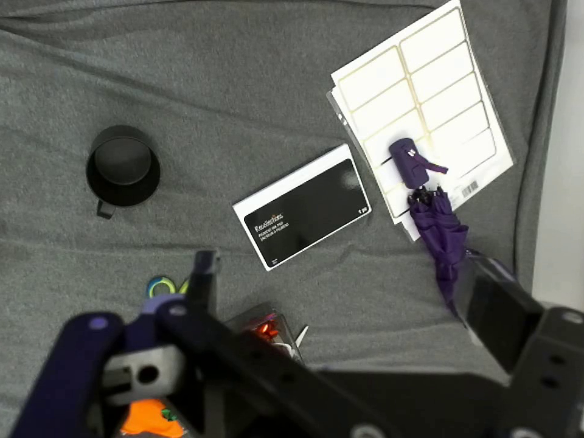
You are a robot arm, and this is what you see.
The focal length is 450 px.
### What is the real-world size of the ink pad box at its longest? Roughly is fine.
19 cm.

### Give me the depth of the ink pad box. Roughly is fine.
68 cm.

